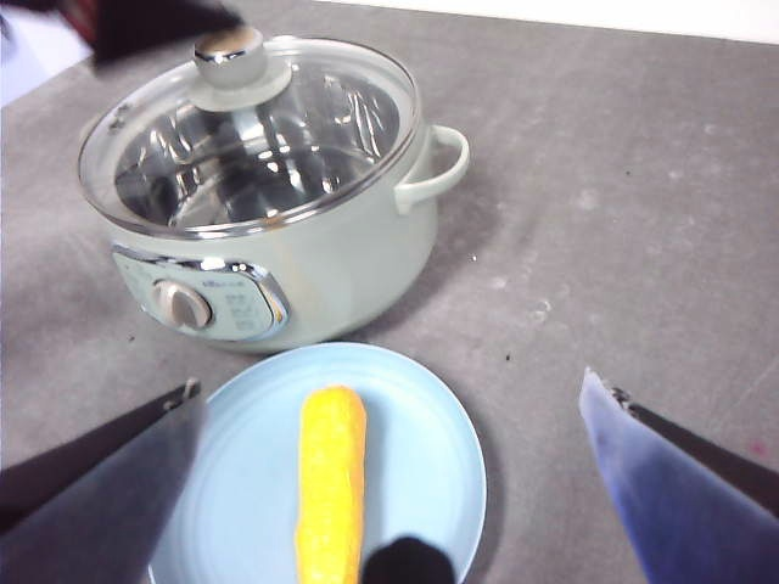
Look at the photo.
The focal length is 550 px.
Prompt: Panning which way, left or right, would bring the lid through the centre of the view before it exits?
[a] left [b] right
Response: a

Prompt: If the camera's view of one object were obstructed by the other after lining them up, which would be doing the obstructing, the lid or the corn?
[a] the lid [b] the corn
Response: b

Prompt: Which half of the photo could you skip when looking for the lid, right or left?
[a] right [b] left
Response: a

